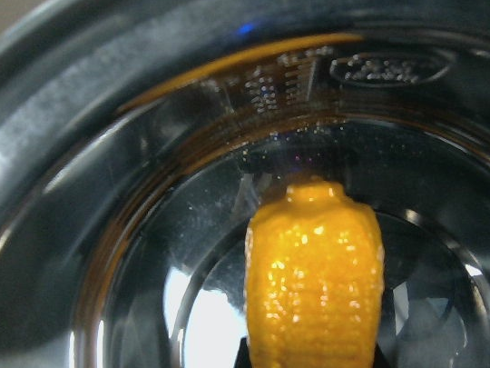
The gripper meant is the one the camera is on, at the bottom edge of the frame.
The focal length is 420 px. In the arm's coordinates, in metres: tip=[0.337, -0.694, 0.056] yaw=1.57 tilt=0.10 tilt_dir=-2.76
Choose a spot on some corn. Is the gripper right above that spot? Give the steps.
Corn: pixel (315, 300)
Where the gripper would land: (307, 364)
Offset right in the image ≈ 0.002 m
Offset up in the image ≈ 0.033 m
Image right, in the arm's axes = (cos(yaw), sin(yaw)) = (cos(1.57), sin(1.57)) = (0.001, 1.000)
Image up, in the arm's axes = (-sin(yaw), cos(yaw)) = (-1.000, 0.001)
Move = offset right × image right + offset up × image up = 0.002 × (0.001, 1.000) + 0.033 × (-1.000, 0.001) = (-0.033, 0.002) m
Target = tip + move = (0.337, -0.694) + (-0.033, 0.002) = (0.304, -0.692) m
Distance to move = √((-0.033)² + 0.002²) = 0.033 m
Lined up (within 0.02 m)? 0.033 ≥ 0.02, so no
